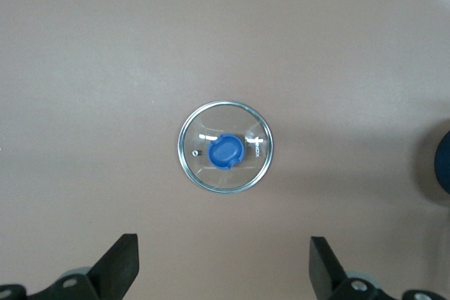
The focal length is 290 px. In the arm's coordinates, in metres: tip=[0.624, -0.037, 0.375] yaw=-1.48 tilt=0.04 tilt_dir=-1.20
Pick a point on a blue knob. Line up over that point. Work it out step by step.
Blue knob: pixel (226, 151)
Going straight down, the gripper lands at: (228, 165)
Offset right in the image ≈ -0.003 m
Offset up in the image ≈ 0.023 m
Image right, in the arm's axes = (cos(yaw), sin(yaw)) = (cos(-1.48), sin(-1.48)) = (0.091, -0.996)
Image up, in the arm's axes = (-sin(yaw), cos(yaw)) = (0.996, 0.091)
Move = offset right · image right + offset up · image up = -0.003 · (0.091, -0.996) + 0.023 · (0.996, 0.091) = (0.023, 0.005) m
Goal = tip + move = (0.624, -0.037) + (0.023, 0.005) = (0.647, -0.032) m
Distance to move = √(0.023² + 0.005²) = 0.024 m
Lined up already (within 0.02 m)? 0.024 ≥ 0.02, so no
